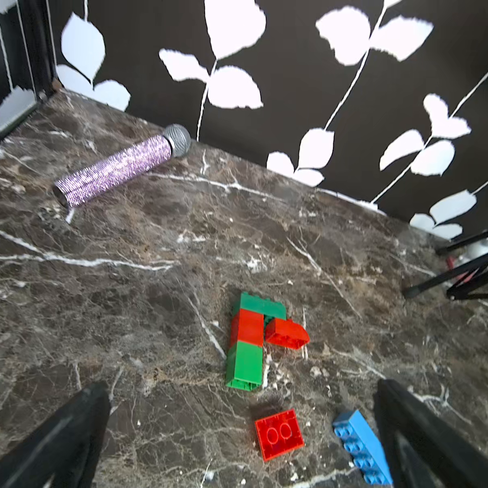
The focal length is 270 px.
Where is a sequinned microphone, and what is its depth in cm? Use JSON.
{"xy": [85, 184], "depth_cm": 36.1}
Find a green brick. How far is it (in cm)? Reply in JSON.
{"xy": [245, 354], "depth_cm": 30.5}
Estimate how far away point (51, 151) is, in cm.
41.3
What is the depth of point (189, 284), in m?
0.366
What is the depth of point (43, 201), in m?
0.361
